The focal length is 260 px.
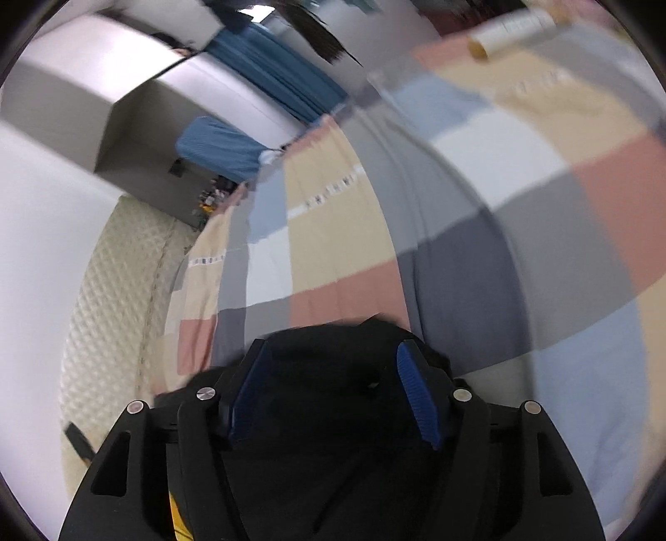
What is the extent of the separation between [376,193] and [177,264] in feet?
3.320

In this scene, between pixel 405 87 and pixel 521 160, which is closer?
pixel 521 160

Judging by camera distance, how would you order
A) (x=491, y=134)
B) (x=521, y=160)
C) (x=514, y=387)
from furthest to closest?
(x=491, y=134) → (x=521, y=160) → (x=514, y=387)

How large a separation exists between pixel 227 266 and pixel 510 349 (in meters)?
0.721

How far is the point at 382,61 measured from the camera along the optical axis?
1.406 m

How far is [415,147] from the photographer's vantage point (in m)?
0.379

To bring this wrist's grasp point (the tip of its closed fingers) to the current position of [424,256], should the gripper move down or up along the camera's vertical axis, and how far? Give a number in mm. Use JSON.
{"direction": "up", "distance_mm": 64}

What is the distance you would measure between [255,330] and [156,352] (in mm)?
578

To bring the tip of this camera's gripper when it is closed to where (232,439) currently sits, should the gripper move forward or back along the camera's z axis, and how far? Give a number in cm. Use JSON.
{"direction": "back", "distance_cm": 6.7}

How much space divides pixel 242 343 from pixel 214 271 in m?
0.329

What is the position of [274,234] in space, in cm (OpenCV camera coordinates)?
(-13.5, -10.5, 61.2)

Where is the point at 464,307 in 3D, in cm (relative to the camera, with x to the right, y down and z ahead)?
(14.8, 3.3, 25.4)

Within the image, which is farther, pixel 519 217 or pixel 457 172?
pixel 457 172

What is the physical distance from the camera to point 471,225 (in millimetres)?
276

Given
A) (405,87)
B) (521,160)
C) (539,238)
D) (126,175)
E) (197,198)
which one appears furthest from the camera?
(197,198)

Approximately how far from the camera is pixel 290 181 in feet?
2.136

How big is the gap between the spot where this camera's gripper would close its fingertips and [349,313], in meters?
0.256

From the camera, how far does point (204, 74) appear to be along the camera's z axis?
1029 mm

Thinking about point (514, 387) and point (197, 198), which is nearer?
point (514, 387)

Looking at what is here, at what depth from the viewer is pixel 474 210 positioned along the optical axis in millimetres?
277

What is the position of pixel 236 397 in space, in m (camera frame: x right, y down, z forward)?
(-0.031, 0.040, 0.075)

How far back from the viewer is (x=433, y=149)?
346mm

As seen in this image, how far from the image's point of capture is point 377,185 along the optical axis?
1.382 ft

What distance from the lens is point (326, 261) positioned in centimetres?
45.9

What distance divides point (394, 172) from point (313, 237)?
20.6cm

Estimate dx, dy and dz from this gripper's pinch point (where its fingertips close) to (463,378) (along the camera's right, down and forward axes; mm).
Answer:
(137, 68, 96)

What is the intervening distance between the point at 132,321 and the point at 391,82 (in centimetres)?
120.6
